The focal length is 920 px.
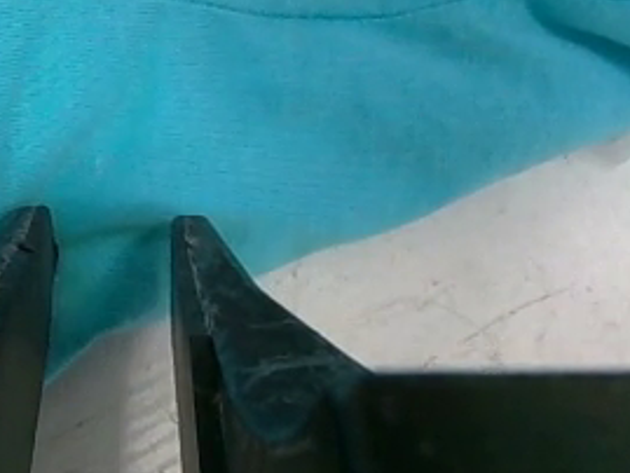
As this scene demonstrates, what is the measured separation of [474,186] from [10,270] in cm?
9.8

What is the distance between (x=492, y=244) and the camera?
0.196 m

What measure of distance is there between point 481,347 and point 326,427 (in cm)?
15.6

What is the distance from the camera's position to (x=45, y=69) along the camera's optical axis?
0.463ft

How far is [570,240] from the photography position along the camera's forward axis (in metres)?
0.207

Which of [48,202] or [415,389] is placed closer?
[415,389]

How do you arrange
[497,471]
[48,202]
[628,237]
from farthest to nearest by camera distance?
[628,237], [48,202], [497,471]

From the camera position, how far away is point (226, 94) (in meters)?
0.156

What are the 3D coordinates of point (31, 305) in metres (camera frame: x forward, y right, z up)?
(0.130, -0.041, -0.010)

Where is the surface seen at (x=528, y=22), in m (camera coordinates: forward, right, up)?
(0.181, 0.040, 0.041)

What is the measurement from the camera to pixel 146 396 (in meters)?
0.156

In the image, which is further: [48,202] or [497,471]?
[48,202]

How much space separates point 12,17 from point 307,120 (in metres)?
0.054

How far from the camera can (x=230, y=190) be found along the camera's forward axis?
156mm

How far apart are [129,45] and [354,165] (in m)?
0.046

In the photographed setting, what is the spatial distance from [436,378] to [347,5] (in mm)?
138

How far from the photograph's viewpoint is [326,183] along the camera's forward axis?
0.165 m

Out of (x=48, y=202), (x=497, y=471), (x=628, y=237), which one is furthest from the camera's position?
(x=628, y=237)

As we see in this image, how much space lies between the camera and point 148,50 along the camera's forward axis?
0.149 meters

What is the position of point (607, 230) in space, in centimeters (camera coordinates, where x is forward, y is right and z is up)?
(21.3, 6.1, 0.2)

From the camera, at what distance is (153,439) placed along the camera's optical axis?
156 millimetres

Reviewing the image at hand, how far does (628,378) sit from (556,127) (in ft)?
0.498
